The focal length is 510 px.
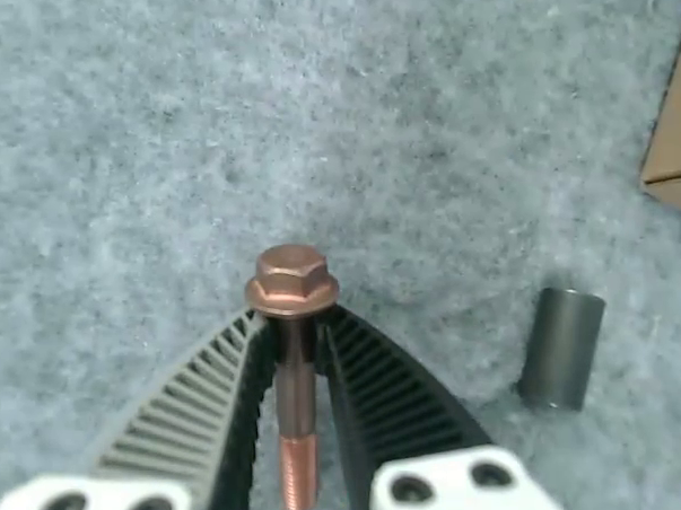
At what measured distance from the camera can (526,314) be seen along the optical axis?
15.5 centimetres

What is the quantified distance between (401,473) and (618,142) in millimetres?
140

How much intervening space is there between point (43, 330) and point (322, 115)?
3.78 inches

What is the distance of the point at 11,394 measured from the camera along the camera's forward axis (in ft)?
0.432

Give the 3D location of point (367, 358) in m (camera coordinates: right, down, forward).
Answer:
(0.006, 0.022, 0.107)

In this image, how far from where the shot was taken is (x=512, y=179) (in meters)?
0.158

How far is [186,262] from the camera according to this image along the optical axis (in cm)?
14.0

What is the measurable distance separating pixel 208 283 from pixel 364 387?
0.060m

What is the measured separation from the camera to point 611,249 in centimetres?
16.2

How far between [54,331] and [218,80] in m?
0.082

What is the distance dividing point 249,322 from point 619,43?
0.152m

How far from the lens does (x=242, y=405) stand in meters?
0.097

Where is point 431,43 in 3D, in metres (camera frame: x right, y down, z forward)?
(0.028, -0.066, 0.159)

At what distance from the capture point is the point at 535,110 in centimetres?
16.3

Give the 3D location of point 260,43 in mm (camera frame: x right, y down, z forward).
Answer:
(-23, -61, 147)

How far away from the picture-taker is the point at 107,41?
0.140 metres

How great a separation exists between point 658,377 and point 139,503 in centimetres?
15.9

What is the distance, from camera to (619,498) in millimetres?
157
